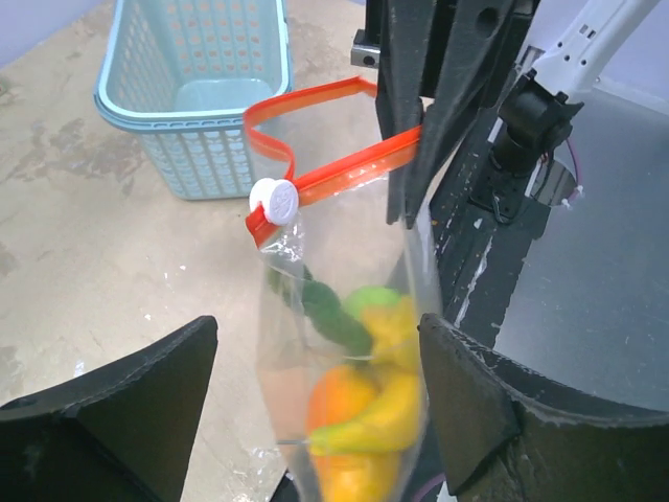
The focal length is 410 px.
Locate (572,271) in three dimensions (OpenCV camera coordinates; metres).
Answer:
(0.306, 0.022, 0.531)

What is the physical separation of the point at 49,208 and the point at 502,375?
2.022 feet

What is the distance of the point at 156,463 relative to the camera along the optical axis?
95 mm

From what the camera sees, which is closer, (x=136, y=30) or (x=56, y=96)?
(x=136, y=30)

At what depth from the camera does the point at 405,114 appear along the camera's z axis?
158 mm

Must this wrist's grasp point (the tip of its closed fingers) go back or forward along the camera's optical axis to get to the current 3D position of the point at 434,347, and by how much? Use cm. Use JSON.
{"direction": "back", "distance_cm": 2.3}

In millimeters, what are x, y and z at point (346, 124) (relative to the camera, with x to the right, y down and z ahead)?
(10, -197, 620)

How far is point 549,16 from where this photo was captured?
2.285 ft

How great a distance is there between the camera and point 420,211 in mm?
177

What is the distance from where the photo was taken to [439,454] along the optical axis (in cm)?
42.0

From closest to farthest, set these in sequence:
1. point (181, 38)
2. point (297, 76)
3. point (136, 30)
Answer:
point (136, 30) < point (181, 38) < point (297, 76)

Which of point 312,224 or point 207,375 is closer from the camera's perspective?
point 207,375

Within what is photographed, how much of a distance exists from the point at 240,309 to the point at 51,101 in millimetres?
462

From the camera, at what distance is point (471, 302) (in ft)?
1.65

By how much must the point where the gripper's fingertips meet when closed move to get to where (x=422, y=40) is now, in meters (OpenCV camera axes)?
(0.039, -0.104, 0.000)

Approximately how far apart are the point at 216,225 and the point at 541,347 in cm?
43.3

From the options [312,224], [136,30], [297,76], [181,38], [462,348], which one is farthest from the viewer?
[297,76]

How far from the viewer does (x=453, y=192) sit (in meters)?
0.59

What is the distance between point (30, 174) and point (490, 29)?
2.079 ft

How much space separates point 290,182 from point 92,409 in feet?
0.34

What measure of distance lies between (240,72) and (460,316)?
0.50 m

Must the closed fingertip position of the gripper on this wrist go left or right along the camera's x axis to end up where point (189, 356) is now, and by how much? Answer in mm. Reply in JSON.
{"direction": "left", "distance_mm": 35}

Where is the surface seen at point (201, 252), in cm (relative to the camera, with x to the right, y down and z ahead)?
(-17.6, -0.3, 51.7)

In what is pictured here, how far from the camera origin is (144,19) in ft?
1.74

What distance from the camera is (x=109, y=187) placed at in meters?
0.55

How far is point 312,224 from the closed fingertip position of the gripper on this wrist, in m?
0.04

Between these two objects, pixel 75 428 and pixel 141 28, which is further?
pixel 141 28
